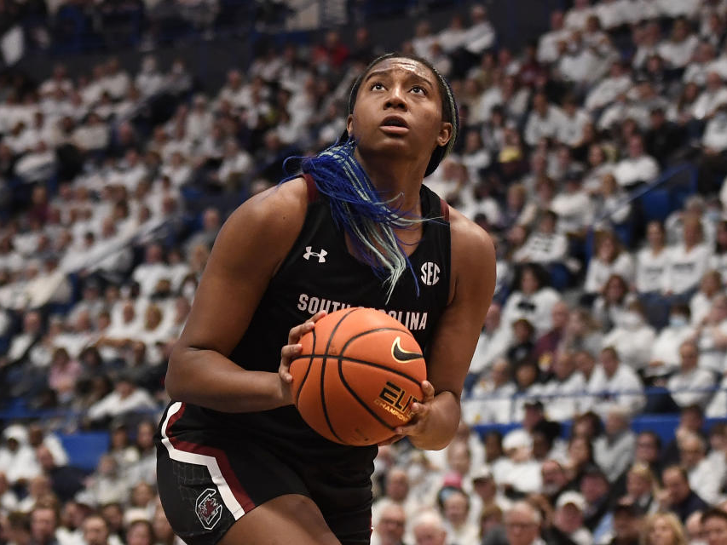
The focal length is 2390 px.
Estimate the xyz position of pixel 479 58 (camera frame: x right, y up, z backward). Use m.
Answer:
(1.53, 2.83, -31.57)

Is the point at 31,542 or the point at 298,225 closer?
the point at 298,225

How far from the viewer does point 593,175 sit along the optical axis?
25.1 meters

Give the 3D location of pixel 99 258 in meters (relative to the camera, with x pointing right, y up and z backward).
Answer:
(-3.59, 0.19, -32.51)

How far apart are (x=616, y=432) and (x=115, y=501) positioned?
580 centimetres

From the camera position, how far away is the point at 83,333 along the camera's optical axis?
30058 mm

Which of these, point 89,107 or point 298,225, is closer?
point 298,225

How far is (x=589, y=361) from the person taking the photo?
66.5 feet

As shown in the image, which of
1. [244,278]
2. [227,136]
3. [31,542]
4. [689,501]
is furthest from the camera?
[227,136]

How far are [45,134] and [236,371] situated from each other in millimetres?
32508

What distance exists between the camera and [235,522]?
7068 mm

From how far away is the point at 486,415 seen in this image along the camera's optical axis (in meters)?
21.2

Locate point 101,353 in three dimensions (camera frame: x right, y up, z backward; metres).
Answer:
(-3.14, -0.98, -28.65)

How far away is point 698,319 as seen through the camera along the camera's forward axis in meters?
20.5

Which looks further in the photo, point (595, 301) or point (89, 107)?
point (89, 107)

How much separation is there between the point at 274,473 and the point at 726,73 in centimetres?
1851

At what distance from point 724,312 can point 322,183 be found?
12.6m

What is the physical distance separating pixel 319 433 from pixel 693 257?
1522 centimetres

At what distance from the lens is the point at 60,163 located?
37.6 m

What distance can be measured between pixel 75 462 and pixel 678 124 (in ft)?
24.1

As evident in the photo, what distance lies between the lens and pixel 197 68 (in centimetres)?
4073

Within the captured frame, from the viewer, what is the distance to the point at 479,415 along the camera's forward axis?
21231 mm

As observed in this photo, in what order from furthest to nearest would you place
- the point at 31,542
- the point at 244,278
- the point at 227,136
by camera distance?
the point at 227,136 > the point at 31,542 > the point at 244,278
